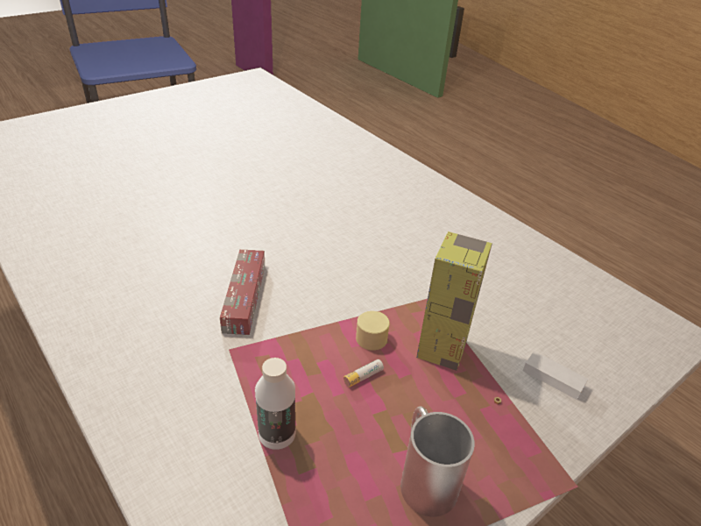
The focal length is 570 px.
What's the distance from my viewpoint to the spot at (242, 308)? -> 94.4 cm
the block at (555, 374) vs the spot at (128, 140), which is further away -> The spot at (128, 140)
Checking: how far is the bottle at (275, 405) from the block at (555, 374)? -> 45.0 cm
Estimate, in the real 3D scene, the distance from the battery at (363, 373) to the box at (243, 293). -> 25.5 cm
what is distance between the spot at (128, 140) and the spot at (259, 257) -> 64.9 cm
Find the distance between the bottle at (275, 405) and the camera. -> 72.2 cm
